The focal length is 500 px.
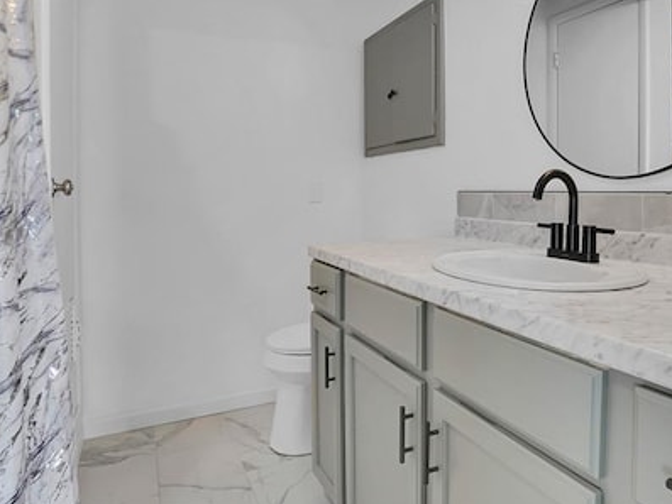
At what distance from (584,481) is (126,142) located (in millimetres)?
2226

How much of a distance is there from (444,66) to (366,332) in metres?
1.23

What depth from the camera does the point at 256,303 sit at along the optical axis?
263cm

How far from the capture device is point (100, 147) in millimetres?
2291

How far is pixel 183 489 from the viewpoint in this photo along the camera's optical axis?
1966 millimetres

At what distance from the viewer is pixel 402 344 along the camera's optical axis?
46.1 inches

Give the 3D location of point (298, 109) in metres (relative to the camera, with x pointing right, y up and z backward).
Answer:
(-0.18, 0.76, -2.60)

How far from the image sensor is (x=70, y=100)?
2.01 metres

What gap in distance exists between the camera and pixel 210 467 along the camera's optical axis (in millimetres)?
2109

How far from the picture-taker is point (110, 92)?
2276 millimetres

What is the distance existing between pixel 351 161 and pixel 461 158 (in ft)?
3.00

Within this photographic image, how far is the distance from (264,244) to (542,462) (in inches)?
78.7

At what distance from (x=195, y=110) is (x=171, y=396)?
1.36 meters

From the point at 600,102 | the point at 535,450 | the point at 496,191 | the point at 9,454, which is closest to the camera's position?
the point at 535,450

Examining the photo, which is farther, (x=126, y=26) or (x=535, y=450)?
(x=126, y=26)

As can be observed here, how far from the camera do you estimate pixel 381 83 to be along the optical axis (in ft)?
8.11

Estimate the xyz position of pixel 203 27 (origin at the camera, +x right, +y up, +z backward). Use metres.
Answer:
(-0.62, 1.08, -2.38)

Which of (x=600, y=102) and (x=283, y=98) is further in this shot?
(x=283, y=98)

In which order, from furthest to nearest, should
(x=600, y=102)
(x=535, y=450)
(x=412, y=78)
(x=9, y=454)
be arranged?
(x=412, y=78), (x=600, y=102), (x=9, y=454), (x=535, y=450)

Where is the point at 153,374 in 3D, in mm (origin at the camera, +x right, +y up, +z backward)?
(-830, -559, -2487)

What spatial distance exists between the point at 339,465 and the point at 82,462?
120cm

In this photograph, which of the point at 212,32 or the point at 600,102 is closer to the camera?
the point at 600,102

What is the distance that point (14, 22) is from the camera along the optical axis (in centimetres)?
110
